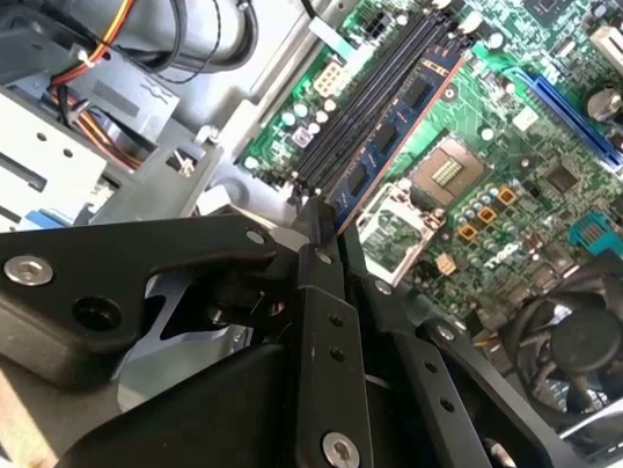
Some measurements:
### Could you estimate how far pixel (359, 459) is from the camera?
[1] 1.5 in
[2] 2.5 in
[3] 4.1 in
[2]

### Depth-wise, the ram seen at (393, 128) or pixel (249, 144): which comes first?
[1] the ram seen at (393, 128)
[2] pixel (249, 144)
[1]

### Along the optical axis, what's the offset from pixel (447, 429) to pixel (227, 65)?
[1] 8.6 in
[2] 16.9 in
[3] 4.4 in
[4] 2.3 in
[1]

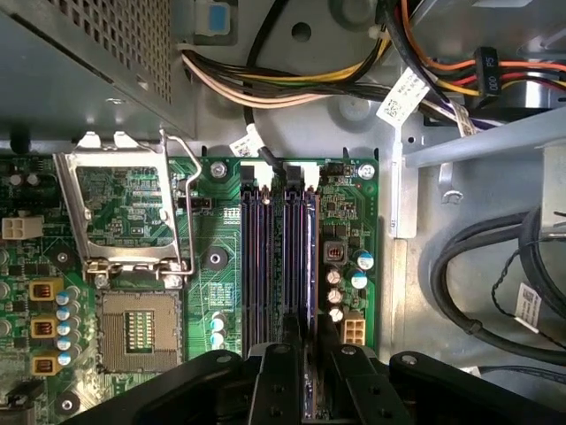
### Could you estimate how far the ram seen at (309, 266) is from the camera?
[1] 59.5 in
[2] 13.0 in
[3] 6.1 in
[4] 27.8 in
[3]

### Depth-wise, pixel (121, 282) or pixel (545, 29): which comes first?
[1] pixel (545, 29)
[2] pixel (121, 282)
[1]

